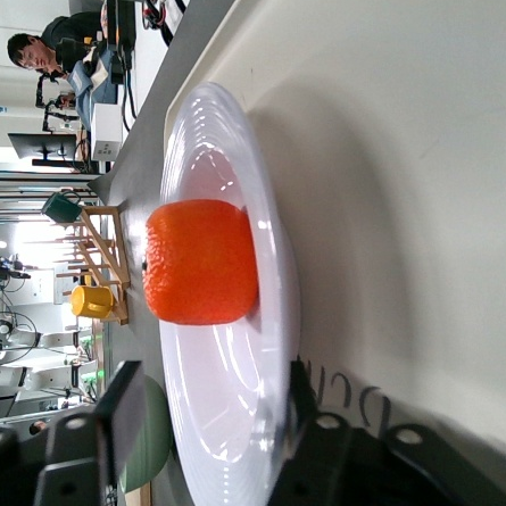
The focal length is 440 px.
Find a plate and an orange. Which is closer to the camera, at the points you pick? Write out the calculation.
Plate: pixel (225, 370), depth ~ 26.9 cm
Orange: pixel (200, 272), depth ~ 20.4 cm
Comparison: 20.4 < 26.9
Closer: orange
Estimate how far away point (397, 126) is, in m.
0.131
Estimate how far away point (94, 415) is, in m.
0.125
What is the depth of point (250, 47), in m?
0.241
